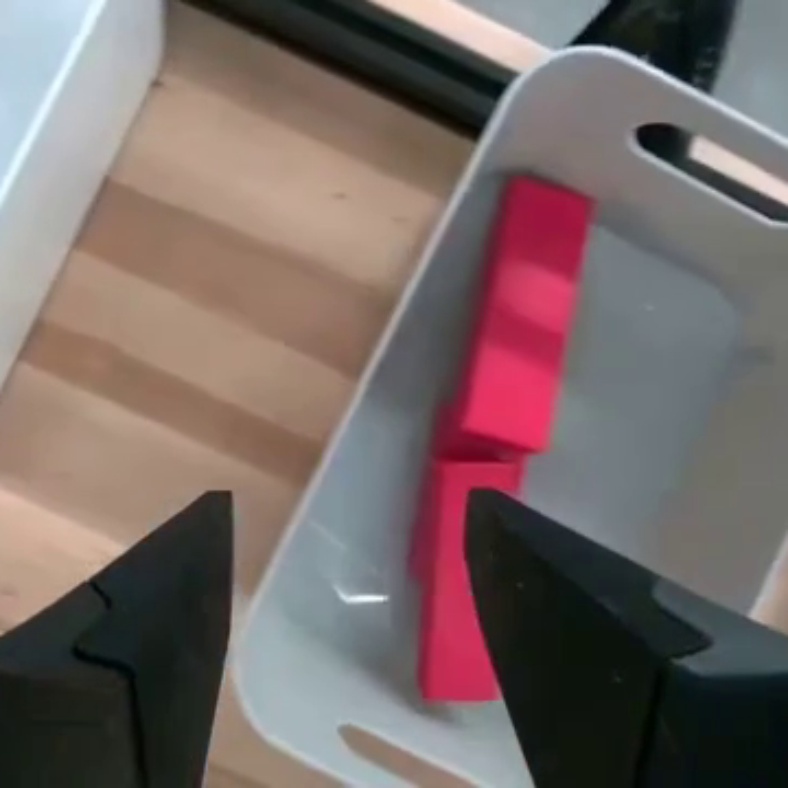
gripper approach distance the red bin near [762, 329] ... 14.9 cm
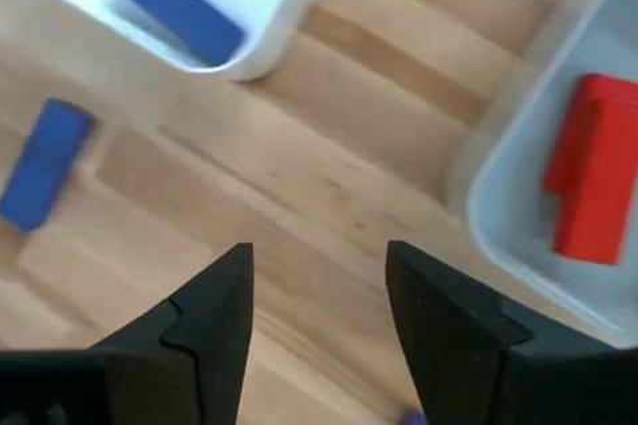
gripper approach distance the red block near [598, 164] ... 9.3 cm
